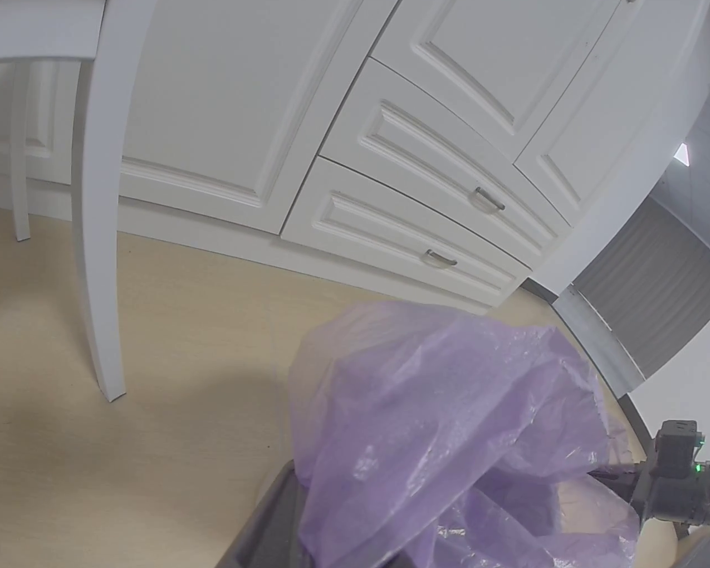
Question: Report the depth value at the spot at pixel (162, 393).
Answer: 11.8in

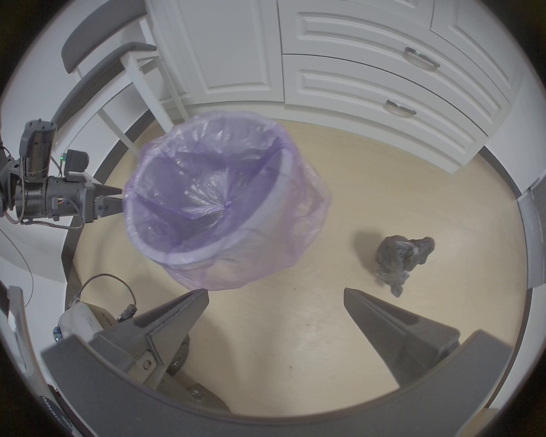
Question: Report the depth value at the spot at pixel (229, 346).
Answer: 10.6in

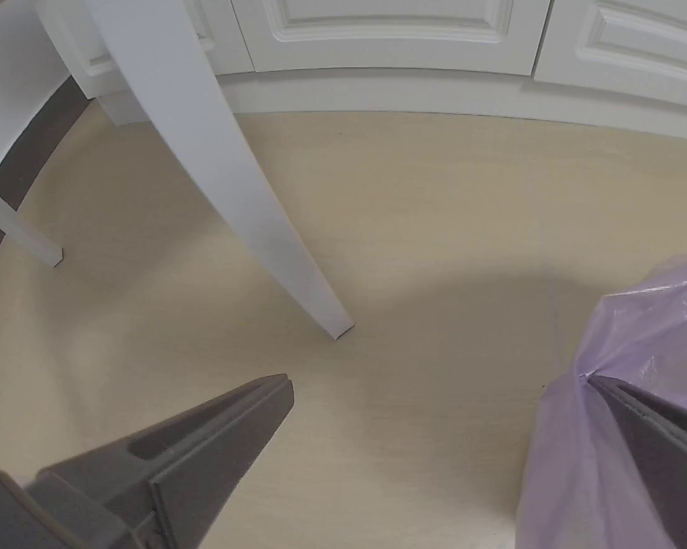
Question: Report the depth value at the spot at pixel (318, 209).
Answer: 16.1in

